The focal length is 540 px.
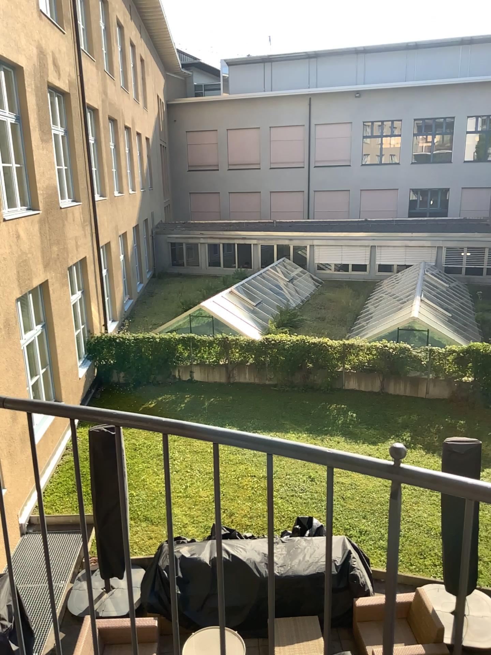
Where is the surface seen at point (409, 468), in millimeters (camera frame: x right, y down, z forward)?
(292, 256, 976)

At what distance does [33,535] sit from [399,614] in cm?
97

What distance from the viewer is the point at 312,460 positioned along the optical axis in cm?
106

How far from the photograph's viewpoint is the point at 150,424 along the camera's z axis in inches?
48.1

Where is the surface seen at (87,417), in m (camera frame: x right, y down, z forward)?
(-0.38, 0.22, 1.28)

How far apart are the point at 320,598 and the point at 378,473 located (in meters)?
0.33

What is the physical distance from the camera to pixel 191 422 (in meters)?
1.21

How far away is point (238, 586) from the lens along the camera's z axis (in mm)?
1225

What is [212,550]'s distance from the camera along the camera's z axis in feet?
4.10

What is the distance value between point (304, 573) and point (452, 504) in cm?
39

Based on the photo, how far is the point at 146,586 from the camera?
1.33 meters

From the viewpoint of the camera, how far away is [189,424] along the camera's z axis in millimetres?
1178

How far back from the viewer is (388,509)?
1.02m

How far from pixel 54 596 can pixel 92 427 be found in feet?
1.69

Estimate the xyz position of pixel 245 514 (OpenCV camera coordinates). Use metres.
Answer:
(0.00, 0.42, 1.22)

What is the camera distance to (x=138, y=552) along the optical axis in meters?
1.35
